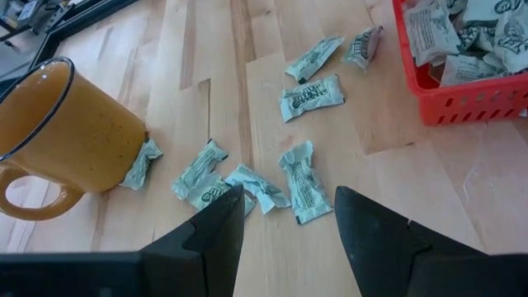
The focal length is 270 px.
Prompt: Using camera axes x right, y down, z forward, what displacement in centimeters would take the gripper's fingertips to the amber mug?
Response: (-17.2, -3.2, 11.2)

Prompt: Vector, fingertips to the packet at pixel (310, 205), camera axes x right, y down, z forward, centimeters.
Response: (2.1, 1.9, 7.7)

